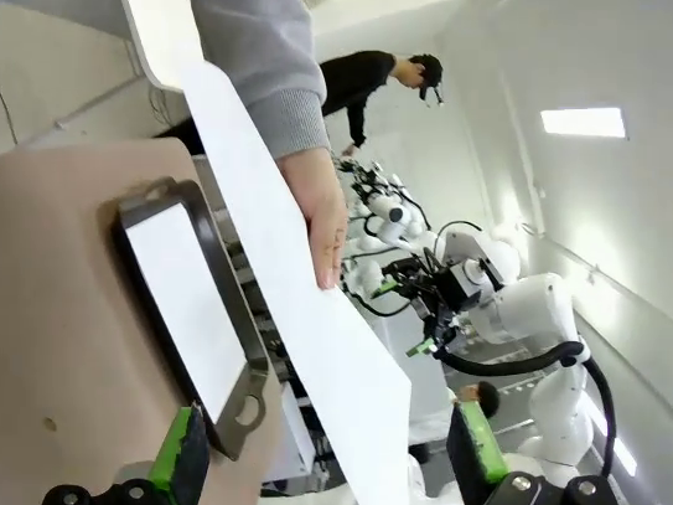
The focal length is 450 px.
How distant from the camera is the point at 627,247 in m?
2.555

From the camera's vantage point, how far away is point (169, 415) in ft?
1.638

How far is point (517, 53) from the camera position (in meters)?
3.210

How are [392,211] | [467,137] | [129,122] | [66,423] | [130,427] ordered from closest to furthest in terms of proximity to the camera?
[66,423]
[130,427]
[392,211]
[129,122]
[467,137]

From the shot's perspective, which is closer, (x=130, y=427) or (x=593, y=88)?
(x=130, y=427)

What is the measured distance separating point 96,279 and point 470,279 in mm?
487

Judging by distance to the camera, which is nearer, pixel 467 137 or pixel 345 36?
pixel 345 36

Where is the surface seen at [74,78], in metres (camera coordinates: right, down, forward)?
(-1.323, -0.906, 1.904)

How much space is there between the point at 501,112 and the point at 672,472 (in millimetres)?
3443

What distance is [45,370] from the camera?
0.325m

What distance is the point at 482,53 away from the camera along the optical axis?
3.858 metres

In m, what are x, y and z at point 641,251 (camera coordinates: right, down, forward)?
(1.941, -0.030, 2.395)

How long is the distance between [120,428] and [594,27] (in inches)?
113.79

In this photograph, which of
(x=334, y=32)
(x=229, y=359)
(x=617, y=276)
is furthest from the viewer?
(x=334, y=32)

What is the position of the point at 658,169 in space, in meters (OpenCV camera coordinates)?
(1.802, -0.483, 2.022)

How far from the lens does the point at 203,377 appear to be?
24.02 inches

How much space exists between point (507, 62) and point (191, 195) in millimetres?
3560

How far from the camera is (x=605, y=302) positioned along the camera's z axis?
9.853 feet

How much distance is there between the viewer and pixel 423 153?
514.1 cm

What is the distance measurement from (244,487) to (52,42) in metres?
2.205

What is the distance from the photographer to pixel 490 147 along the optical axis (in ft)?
15.051

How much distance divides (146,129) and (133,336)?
2316 mm

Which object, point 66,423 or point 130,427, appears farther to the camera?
point 130,427
